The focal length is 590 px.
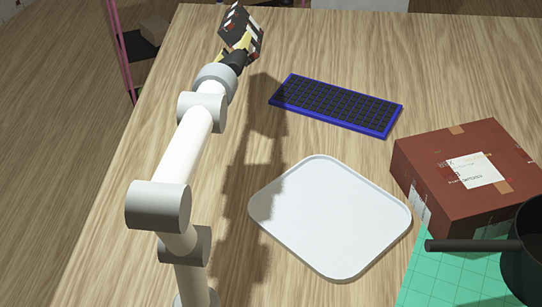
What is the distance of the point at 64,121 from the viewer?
2762mm

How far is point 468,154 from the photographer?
1.193 m

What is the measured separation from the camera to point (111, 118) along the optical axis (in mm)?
2775

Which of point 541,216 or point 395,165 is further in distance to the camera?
point 395,165

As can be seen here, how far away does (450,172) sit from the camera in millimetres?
1157

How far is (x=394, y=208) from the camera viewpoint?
47.76 inches

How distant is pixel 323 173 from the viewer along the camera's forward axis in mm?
1287

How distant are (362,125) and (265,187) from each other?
29.4cm

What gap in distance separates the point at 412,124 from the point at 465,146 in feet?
0.700

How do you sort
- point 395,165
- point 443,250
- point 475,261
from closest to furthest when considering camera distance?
point 443,250 → point 475,261 → point 395,165

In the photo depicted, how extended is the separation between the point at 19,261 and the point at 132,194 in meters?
1.677

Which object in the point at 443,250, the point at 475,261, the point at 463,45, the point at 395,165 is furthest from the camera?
the point at 463,45

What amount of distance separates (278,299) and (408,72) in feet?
2.509

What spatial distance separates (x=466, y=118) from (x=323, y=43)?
46.0 centimetres

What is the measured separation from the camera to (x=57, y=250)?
222.0 centimetres

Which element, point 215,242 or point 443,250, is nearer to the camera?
point 443,250

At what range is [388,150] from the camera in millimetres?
1342

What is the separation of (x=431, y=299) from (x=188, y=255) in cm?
46.0

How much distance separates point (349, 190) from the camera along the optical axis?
125.0cm

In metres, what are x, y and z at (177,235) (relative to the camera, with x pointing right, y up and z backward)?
(-0.125, -0.109, -0.795)

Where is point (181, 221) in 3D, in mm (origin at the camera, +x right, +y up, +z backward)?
(-111, -84, -733)

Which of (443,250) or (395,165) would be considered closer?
(443,250)

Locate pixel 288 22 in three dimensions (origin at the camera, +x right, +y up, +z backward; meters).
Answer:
(0.052, 0.386, -1.745)
